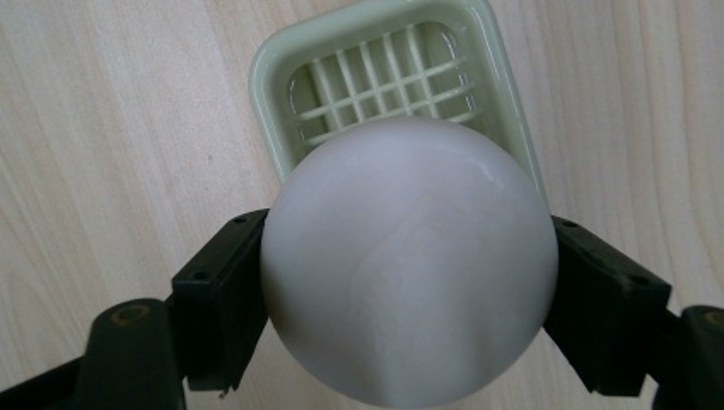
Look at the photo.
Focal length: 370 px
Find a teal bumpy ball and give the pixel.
I don't see the teal bumpy ball anywhere in the frame.
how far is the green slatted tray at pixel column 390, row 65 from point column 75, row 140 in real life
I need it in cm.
13.8 cm.
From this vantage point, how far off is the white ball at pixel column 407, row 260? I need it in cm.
6.7 cm.
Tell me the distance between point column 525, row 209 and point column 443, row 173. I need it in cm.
1.7 cm.
